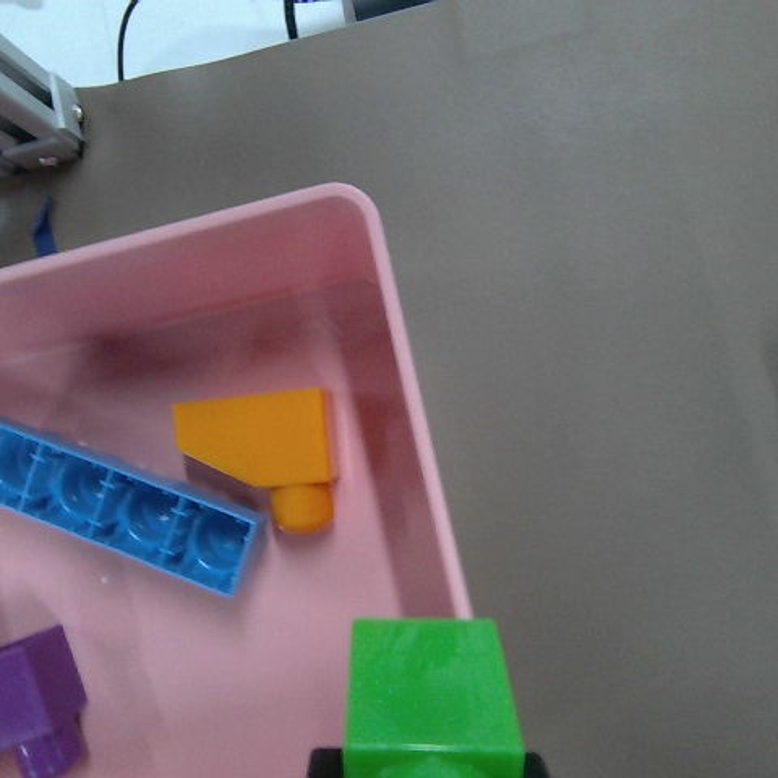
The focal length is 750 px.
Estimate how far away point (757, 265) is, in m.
0.314
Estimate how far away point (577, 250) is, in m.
0.324
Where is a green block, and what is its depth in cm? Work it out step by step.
Location: (433, 713)
Opposite edges: (349, 698), (512, 698)
Apparent span = 512 - 349 = 163 px
Actual span: about 3.0 cm
Distance = focal length * actual span / apparent span = 750 * 3.0 / 163 = 13.8 cm
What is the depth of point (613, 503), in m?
0.318
